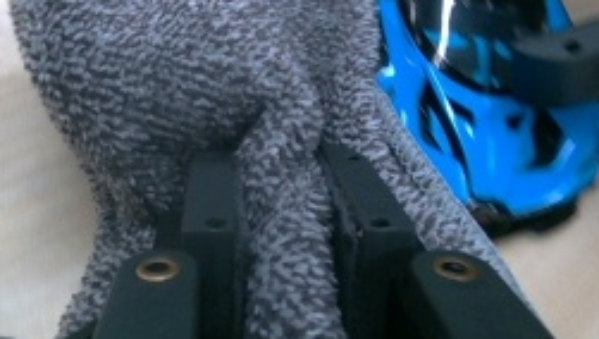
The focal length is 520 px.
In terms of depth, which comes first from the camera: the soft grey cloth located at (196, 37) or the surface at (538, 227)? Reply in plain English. The soft grey cloth located at (196, 37) is nearer the lens.
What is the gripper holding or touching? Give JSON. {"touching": "fuzzy grey cloth"}
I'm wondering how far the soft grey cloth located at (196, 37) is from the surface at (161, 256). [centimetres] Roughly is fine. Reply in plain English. About 4 cm apart.
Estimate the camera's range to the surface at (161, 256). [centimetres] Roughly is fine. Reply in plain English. Roughly 7 cm from the viewpoint.
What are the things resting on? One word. Table
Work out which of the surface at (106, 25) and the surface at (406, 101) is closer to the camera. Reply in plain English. The surface at (106, 25), by the look of it.
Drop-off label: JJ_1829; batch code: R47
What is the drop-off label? The drop-off label is JJ_1829.
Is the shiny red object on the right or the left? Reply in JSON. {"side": "right", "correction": "the shiny object is blue and black, not red"}
